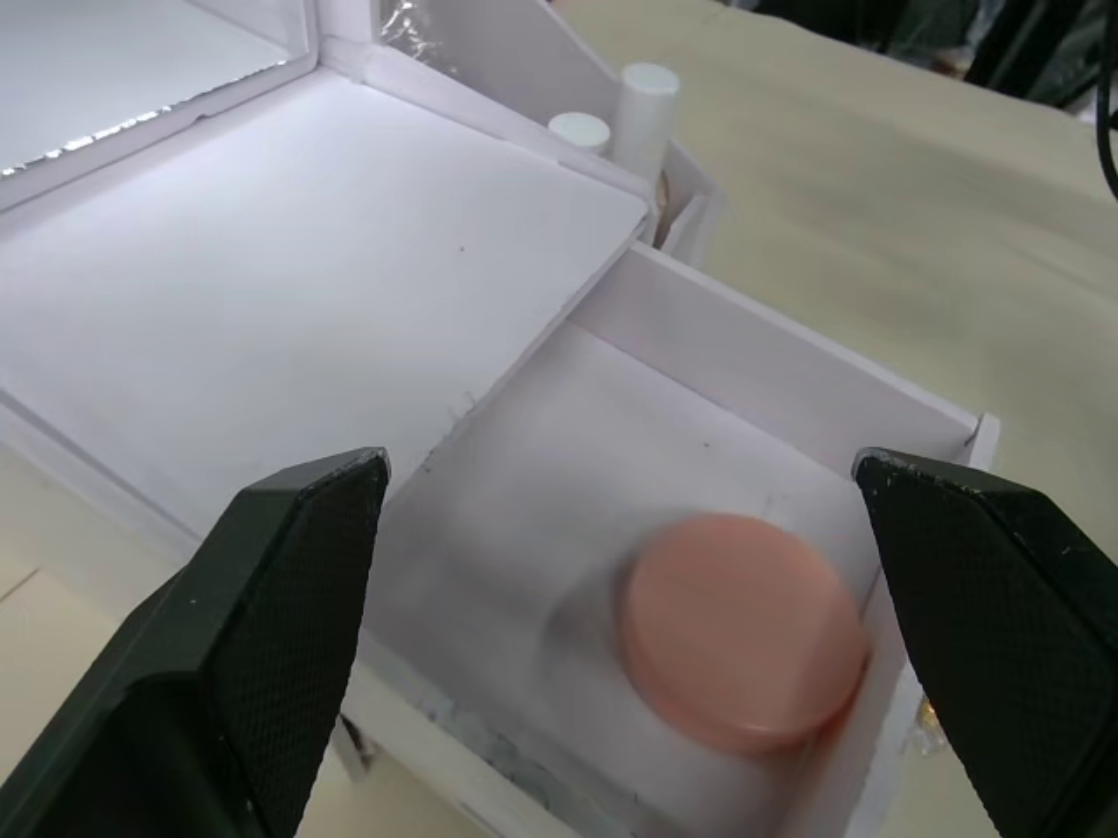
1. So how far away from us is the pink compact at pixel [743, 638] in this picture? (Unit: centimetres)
about 15.0 cm
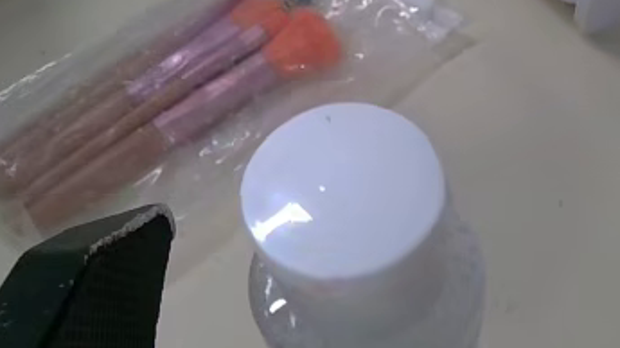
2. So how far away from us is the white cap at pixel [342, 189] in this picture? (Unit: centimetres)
about 7.6 cm
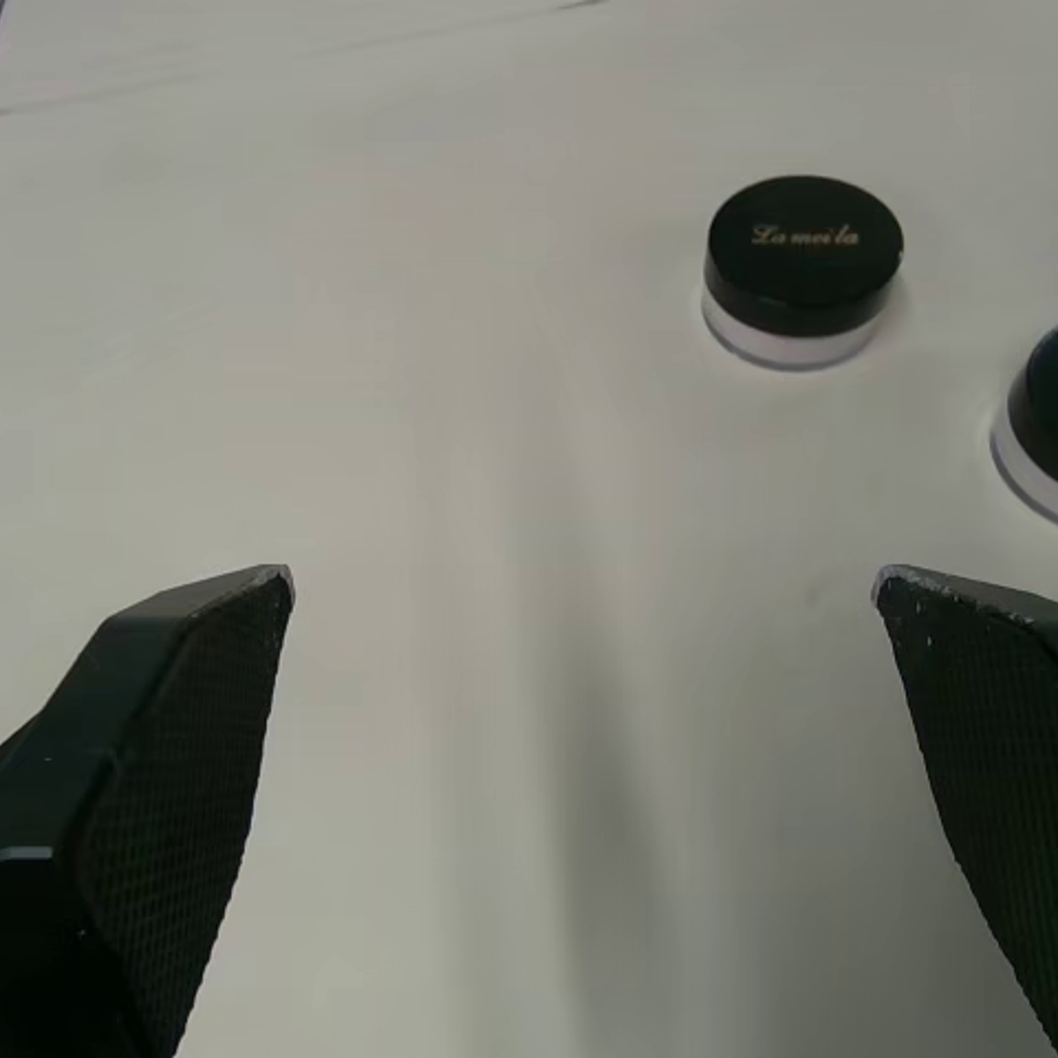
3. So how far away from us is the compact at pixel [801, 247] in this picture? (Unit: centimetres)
about 23.1 cm
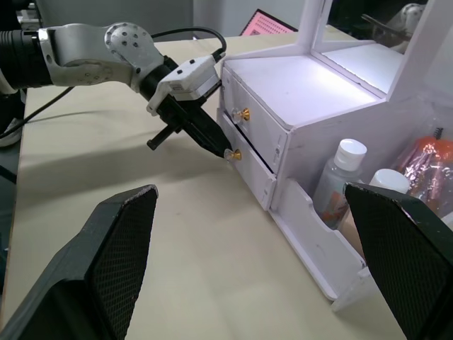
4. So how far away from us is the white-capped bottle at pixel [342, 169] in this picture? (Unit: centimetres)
about 24.4 cm
